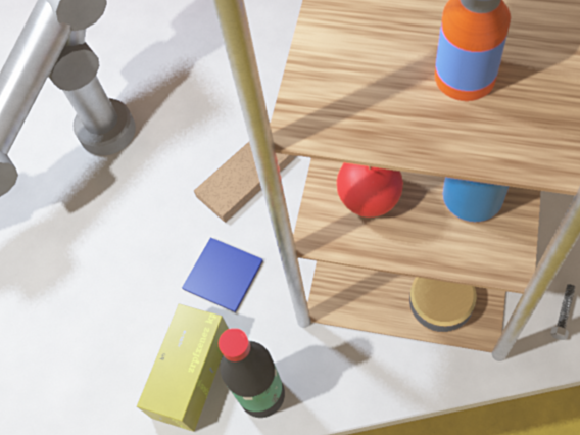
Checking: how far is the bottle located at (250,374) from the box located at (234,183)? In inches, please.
13.8 inches
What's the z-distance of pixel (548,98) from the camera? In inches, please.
24.0 inches
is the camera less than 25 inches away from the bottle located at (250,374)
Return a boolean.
false
